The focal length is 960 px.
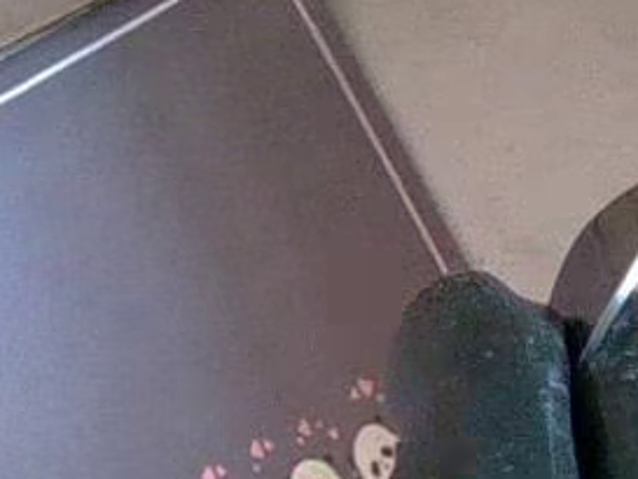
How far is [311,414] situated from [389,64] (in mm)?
249

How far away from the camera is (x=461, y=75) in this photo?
65.9 cm

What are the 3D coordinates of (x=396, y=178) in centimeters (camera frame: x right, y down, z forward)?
(5.5, -4.2, 66.3)

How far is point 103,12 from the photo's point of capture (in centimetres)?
70.7

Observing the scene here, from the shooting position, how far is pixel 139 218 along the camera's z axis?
2.285 feet

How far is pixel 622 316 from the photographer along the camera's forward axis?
0.080m

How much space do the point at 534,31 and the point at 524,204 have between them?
0.398 ft

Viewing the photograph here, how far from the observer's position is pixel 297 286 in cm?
66.6

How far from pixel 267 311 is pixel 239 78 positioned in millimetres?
166

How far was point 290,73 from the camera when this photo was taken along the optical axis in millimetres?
686

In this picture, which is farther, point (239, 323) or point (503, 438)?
point (239, 323)

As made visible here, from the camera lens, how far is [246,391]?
0.664m

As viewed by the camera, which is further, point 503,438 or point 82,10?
point 82,10

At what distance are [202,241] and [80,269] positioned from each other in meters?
0.089

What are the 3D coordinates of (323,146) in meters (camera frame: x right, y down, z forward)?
(0.006, -0.065, 0.677)

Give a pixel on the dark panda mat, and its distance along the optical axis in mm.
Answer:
(36,428), 697 mm

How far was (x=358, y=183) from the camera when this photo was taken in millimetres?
668
